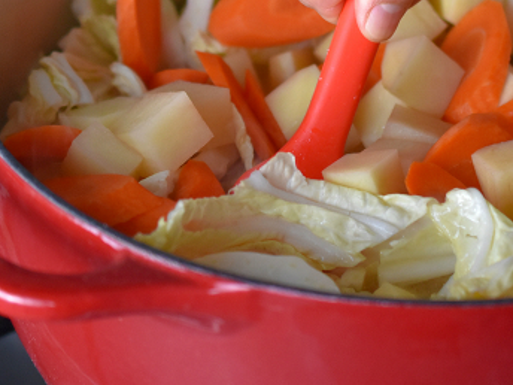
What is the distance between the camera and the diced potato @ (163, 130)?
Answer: Roughly 464 mm.
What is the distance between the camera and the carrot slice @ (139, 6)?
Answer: Roughly 520 mm.
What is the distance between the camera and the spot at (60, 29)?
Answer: Roughly 541 mm.
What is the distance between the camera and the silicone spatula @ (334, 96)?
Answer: Roughly 476 mm.
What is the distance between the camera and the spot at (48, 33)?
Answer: Roughly 534 mm.
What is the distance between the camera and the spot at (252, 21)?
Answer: Roughly 520 mm.
